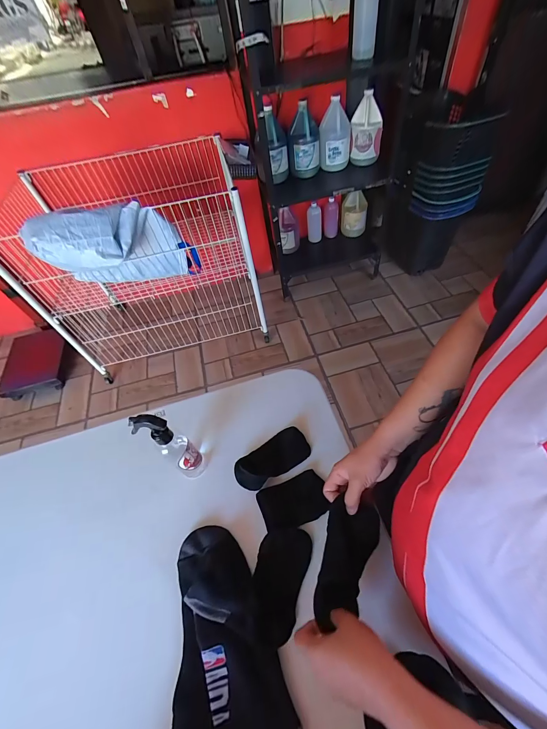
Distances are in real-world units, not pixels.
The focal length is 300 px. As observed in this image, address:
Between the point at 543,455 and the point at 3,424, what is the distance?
212.1 centimetres

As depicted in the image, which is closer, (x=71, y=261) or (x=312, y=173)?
(x=71, y=261)

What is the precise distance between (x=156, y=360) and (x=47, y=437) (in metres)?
0.61

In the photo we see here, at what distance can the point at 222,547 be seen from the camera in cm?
47.1

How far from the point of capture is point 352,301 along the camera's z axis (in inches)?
71.50

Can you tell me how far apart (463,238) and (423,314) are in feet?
1.85

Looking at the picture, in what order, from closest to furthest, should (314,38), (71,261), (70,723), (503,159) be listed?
(70,723) → (71,261) → (314,38) → (503,159)

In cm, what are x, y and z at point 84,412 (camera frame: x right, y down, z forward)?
(-93.0, 24.3, 157.9)

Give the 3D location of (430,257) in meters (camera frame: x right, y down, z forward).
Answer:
(0.956, -0.648, 1.794)

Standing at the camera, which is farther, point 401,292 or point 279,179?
point 401,292

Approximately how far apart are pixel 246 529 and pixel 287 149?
150.2 centimetres

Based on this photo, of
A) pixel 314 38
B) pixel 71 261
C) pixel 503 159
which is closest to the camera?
pixel 71 261

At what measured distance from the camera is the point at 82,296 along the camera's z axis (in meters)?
1.35

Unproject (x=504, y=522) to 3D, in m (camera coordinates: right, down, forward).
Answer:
(0.153, 0.104, 0.186)

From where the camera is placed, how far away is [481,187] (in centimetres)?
143.1

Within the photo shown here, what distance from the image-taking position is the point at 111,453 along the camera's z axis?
0.72 meters

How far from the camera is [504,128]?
1352 mm

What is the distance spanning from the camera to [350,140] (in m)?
1.42

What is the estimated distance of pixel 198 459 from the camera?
0.55 m

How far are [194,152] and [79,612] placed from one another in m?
1.73

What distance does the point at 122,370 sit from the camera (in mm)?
1651

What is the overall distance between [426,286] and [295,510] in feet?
5.67

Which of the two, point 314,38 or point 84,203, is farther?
point 84,203
